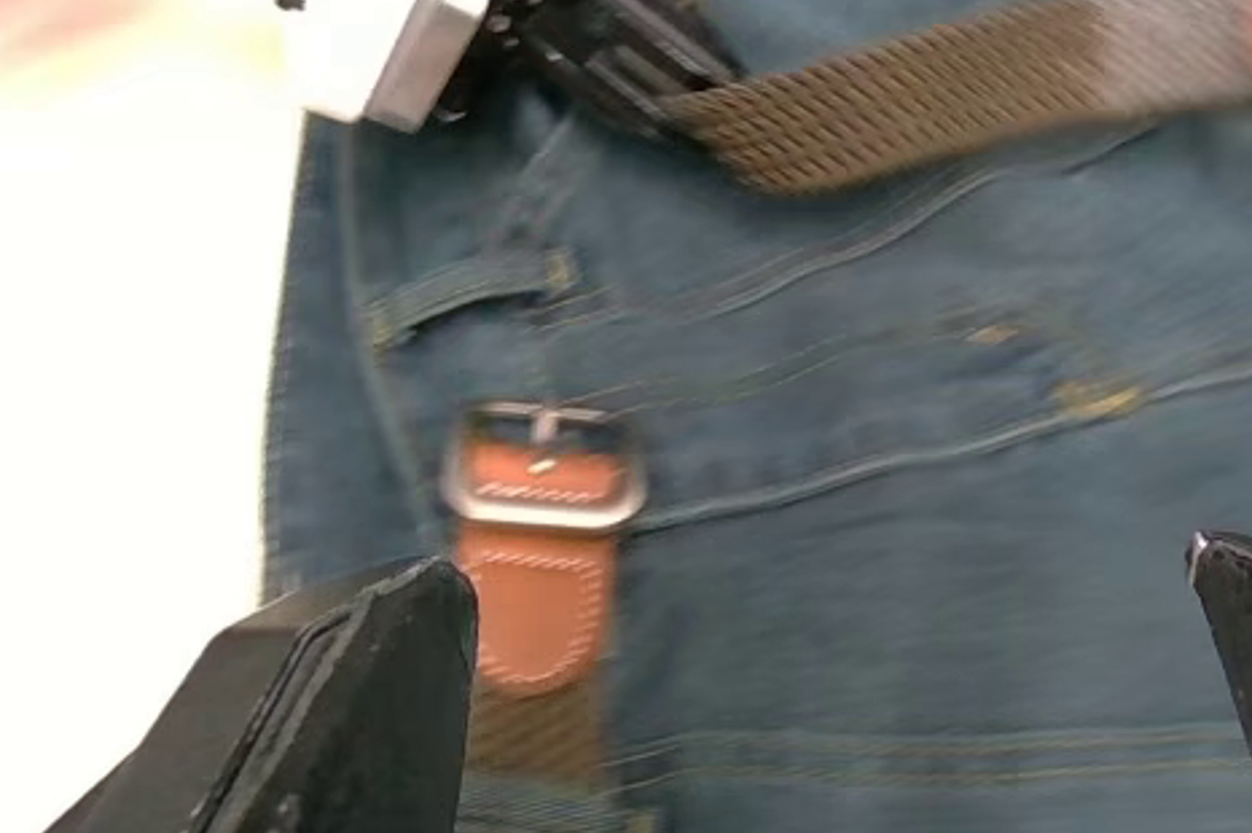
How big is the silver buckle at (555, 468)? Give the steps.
Real size: about 4.5 cm
Edges: (443, 457), (643, 477)
Size in the image = sqrt((643 - 443)^2 + (477 - 457)^2) = 201 px
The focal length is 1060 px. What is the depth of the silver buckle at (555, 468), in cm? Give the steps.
Depth = focal length * real size / size in the image = 1060 * 4.5 / 201 = 23.7 cm
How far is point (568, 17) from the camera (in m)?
0.27
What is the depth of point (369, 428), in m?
0.26
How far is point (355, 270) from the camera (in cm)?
28.9
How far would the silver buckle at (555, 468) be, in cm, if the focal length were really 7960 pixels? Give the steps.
Depth = focal length * real size / size in the image = 7960 * 4.5 / 201 = 178.2 cm
